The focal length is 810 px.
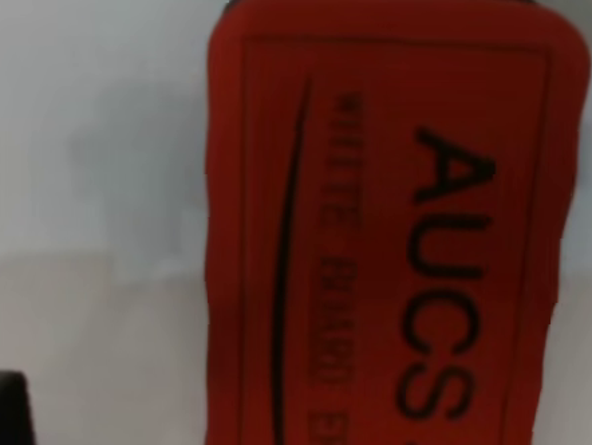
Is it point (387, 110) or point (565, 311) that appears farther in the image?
point (565, 311)

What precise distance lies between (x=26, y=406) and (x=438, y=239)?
67 mm

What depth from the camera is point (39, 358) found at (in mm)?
168

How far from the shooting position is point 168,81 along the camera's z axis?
148mm

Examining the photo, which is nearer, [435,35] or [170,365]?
[435,35]

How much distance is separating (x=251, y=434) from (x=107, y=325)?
0.038 meters

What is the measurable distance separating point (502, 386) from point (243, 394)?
46 millimetres

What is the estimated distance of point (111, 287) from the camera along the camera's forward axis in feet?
0.534

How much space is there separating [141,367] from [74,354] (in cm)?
1.4

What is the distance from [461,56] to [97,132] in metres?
0.068

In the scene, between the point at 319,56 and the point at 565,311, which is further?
the point at 565,311

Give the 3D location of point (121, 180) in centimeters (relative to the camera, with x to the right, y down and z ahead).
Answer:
(-3.3, -0.8, 15.5)

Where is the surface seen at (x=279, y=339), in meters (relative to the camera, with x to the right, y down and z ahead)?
(-0.003, 0.020, 0.141)

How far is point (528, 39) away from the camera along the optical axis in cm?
12.3

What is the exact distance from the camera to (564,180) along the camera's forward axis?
0.131 meters

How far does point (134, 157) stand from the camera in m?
0.153

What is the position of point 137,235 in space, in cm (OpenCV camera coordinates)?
(-3.1, 0.2, 15.9)

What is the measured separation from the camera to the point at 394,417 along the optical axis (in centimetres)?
14.7

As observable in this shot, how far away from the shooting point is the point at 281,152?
0.129m

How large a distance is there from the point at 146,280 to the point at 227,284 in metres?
0.030

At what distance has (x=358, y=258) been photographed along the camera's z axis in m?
0.135
